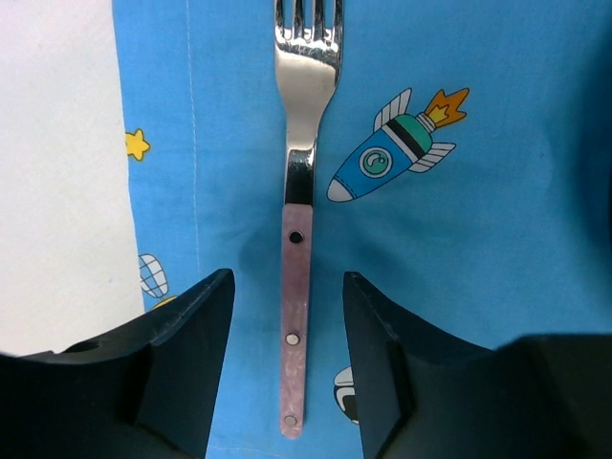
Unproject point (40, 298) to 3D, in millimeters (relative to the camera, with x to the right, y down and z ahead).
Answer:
(-133, 32, 188)

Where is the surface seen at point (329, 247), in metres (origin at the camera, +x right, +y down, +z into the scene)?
(0.011, 0.005, 0.151)

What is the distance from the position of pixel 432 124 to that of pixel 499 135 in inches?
0.90

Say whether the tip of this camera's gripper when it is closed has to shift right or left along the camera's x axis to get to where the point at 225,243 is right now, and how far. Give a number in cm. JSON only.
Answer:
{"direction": "left", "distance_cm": 2.7}

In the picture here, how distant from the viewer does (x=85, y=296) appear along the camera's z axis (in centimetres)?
18.3

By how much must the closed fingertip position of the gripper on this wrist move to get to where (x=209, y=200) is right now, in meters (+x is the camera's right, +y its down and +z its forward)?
(-0.033, -0.032, 0.005)

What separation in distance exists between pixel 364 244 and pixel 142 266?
0.332ft

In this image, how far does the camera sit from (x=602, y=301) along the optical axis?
139 mm

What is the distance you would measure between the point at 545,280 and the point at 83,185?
19.4 centimetres

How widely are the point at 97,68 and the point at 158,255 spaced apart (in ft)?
0.26

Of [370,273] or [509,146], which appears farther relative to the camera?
[370,273]

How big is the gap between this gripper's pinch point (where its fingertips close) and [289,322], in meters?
0.02

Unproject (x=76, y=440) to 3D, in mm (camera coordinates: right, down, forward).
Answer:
(-32, 29, 53)

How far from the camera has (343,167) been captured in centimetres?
14.0

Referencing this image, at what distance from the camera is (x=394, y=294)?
0.15 m

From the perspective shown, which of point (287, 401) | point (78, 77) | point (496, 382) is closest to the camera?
point (496, 382)

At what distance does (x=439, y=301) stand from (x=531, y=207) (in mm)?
49

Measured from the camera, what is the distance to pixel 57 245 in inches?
6.92

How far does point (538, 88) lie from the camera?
12.1cm

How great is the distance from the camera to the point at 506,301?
146 mm

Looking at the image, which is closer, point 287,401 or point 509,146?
point 509,146

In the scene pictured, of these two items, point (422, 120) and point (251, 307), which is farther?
point (251, 307)

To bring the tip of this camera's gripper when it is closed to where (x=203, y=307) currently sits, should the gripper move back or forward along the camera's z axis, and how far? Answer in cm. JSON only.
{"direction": "back", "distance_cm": 4.6}

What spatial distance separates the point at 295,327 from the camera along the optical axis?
16.1cm

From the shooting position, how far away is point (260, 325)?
16.9cm

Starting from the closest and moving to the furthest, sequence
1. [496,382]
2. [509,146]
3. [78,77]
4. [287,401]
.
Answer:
[496,382], [509,146], [78,77], [287,401]

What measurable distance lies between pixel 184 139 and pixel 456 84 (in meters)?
0.10
